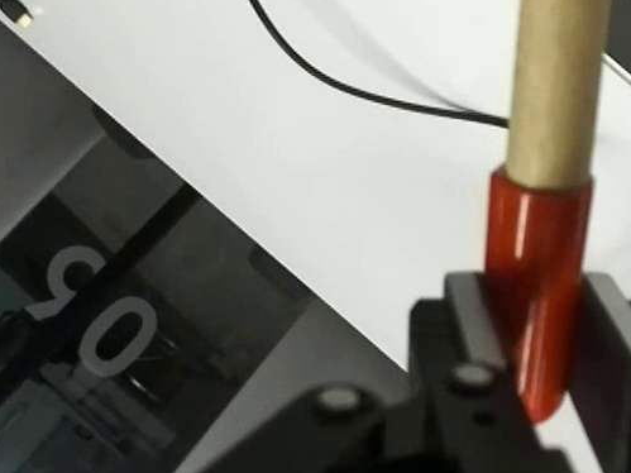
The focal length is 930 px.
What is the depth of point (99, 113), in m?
1.293
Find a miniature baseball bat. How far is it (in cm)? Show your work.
Position in the image: (555, 77)
Edges: (512, 89), (598, 100)
Size in pixels = sqrt((598 - 512)**2 + (100 - 89)**2) = 87 px
Real size ~ 1.4 cm
Depth = focal length * real size / size in pixels = 930 * 1.4 / 87 = 15.0 cm
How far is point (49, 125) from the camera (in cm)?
143.2
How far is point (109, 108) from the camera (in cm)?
113.0
